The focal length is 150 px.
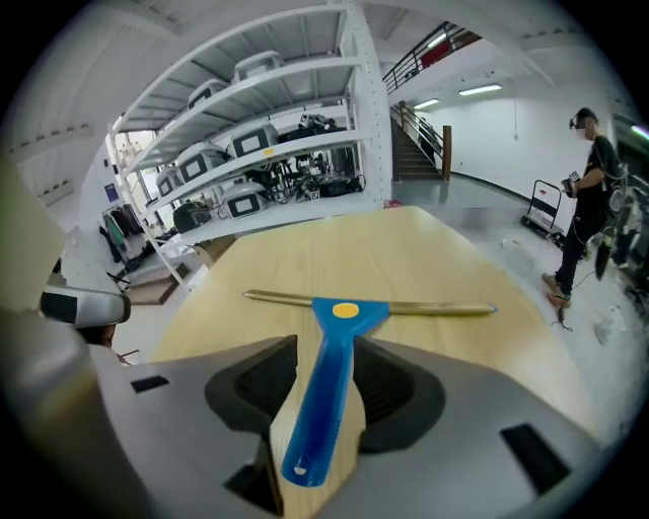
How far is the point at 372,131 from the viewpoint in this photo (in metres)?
0.637

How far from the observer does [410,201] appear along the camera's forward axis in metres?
2.264

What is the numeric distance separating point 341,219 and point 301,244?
0.159m

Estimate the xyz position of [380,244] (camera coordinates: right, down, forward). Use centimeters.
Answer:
(11.1, -3.9, 29.0)

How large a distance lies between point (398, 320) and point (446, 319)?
0.191 ft

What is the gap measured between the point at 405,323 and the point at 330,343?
92 millimetres

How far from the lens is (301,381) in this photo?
4.99 inches

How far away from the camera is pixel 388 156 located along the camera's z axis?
3.423 ft

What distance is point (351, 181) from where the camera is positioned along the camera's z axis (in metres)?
1.091

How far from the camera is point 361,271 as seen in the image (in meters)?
0.240

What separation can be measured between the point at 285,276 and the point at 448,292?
0.254 meters

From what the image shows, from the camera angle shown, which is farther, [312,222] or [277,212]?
[277,212]

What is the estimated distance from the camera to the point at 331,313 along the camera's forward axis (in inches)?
6.45

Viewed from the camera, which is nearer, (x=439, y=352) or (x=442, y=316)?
(x=439, y=352)

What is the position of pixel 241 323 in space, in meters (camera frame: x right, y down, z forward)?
(-0.119, 0.085, 0.197)

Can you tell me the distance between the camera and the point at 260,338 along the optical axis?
17.5 centimetres

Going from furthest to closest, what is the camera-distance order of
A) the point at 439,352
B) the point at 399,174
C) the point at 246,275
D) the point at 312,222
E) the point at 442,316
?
the point at 399,174
the point at 312,222
the point at 246,275
the point at 442,316
the point at 439,352

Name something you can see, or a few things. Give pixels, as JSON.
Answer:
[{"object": "person", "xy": [586, 192]}]
